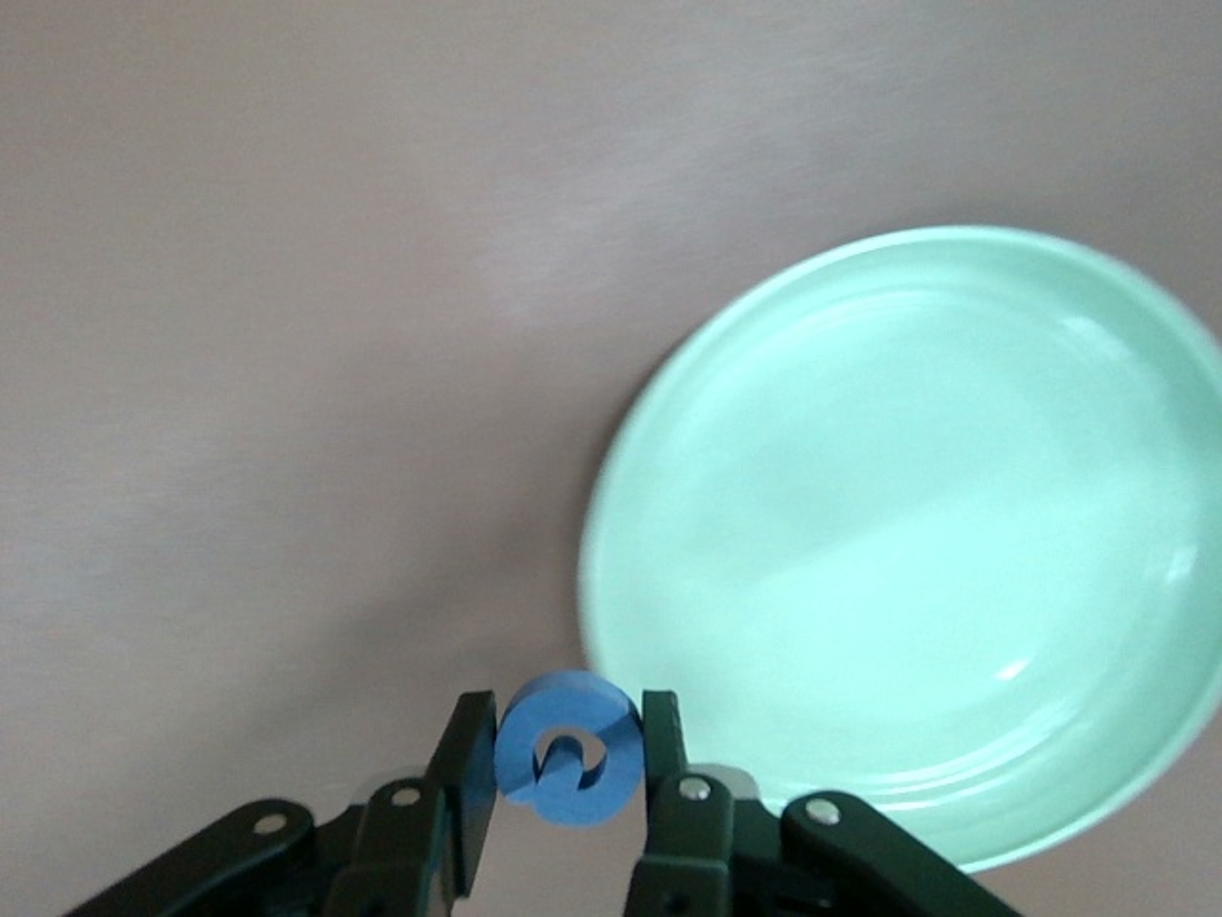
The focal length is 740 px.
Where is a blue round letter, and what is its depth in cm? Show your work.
Location: (568, 749)
Edge pixels: (537, 812), (609, 682)
Size in the image = sqrt((609 - 537)**2 + (812 - 682)**2) = 149 px
True size ~ 3.1 cm
Depth = focal length * true size / size in the image = 740 * 3.1 / 149 = 15.4 cm
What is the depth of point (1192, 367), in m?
0.21
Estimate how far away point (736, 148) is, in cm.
21.3
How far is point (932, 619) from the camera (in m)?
0.24
